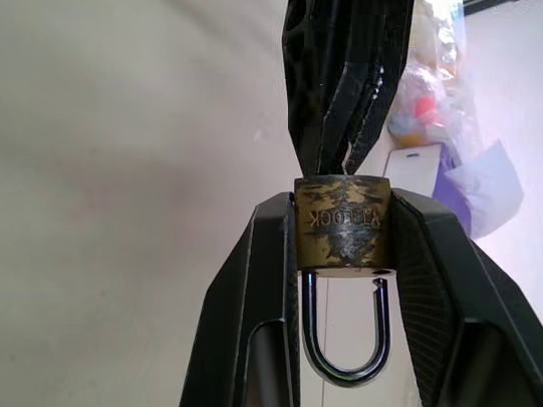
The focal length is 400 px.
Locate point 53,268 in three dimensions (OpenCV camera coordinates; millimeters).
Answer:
(-70, 21, 129)

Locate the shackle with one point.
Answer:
(342, 336)

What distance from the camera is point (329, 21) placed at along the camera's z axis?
0.294 feet

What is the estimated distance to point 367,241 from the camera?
0.087m

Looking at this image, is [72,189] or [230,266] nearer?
[230,266]

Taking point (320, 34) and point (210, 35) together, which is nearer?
point (320, 34)

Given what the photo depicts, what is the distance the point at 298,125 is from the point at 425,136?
42.8 centimetres

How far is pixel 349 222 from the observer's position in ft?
0.286

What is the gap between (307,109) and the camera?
0.098 metres

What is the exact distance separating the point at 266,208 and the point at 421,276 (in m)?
0.036

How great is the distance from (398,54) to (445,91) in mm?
438

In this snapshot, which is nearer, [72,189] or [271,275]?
[271,275]

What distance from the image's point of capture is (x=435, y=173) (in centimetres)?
45.5

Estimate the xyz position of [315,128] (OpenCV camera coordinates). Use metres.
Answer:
(0.011, -0.018, 0.097)

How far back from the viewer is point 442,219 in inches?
2.98

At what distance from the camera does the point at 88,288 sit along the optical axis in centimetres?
13.6

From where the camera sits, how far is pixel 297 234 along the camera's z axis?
0.091 meters

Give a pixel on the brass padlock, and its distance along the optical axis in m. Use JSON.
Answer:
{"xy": [340, 225], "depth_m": 0.087}

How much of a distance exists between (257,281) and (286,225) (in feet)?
0.059
